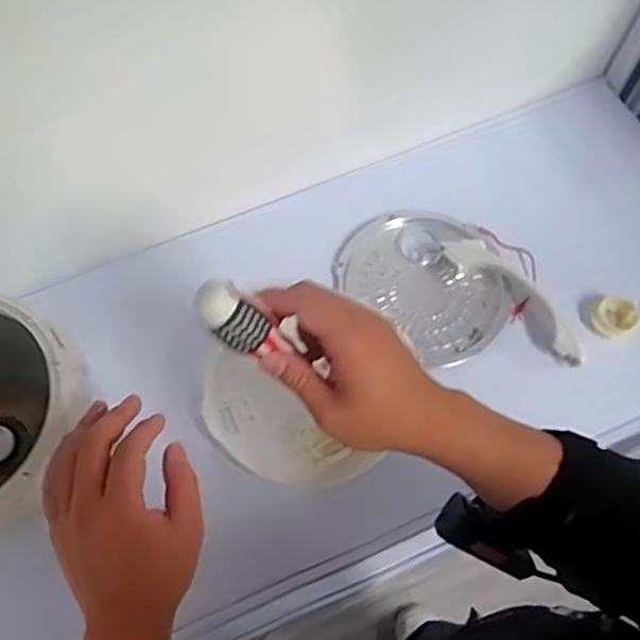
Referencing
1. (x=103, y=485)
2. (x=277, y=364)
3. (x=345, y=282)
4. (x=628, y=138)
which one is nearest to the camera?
(x=103, y=485)

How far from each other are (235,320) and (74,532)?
6.50 inches

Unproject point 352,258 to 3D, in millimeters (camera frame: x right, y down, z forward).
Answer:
(36, -70, 780)

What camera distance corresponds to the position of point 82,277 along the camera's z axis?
84.3cm

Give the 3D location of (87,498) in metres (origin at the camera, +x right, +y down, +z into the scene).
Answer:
(-0.145, 0.111, 0.403)

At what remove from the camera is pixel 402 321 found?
2.531ft

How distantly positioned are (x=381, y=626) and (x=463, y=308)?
111.8 cm

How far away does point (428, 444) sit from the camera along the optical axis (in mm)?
441

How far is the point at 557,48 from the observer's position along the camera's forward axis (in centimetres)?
92.3

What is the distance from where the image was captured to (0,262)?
0.783 meters

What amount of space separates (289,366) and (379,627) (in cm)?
136.5

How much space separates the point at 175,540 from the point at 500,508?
21.8 centimetres

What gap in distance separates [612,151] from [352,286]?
414 mm

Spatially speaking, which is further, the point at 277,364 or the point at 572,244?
the point at 572,244

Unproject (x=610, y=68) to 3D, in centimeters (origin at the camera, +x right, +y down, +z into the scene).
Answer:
(38.3, -33.3, 93.8)

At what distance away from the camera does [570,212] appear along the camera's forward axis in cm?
93.6

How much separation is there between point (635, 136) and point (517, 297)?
30.5cm

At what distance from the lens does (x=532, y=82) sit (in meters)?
0.955

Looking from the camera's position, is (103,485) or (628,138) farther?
(628,138)

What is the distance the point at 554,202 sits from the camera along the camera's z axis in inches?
37.18

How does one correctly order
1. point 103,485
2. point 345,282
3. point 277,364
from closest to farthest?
point 103,485 < point 277,364 < point 345,282

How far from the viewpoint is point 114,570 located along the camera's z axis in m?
0.402

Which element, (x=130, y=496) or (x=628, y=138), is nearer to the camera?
(x=130, y=496)
